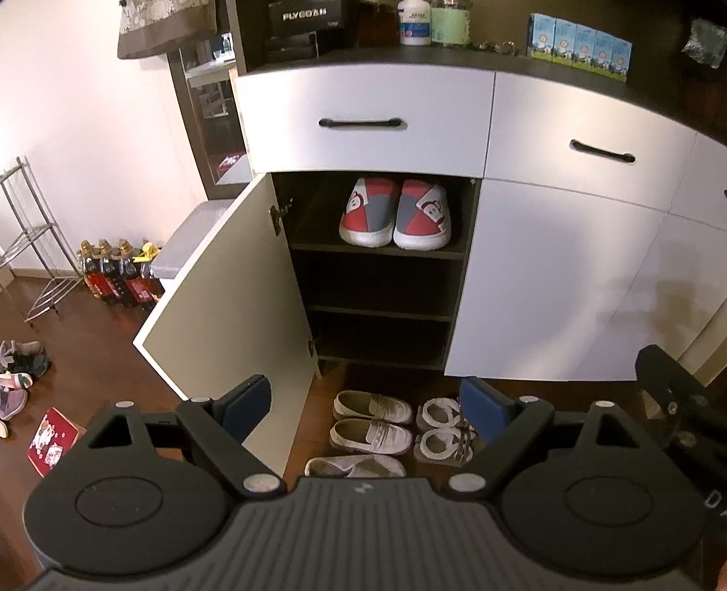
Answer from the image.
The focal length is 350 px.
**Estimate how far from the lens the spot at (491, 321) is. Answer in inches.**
29.4 in

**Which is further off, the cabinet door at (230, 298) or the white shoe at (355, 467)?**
The white shoe

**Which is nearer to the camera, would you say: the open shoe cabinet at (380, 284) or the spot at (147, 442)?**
The spot at (147, 442)

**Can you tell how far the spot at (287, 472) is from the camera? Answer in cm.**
90.4 cm

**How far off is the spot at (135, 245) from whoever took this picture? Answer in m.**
1.209 m

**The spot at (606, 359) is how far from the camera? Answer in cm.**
77.7 cm

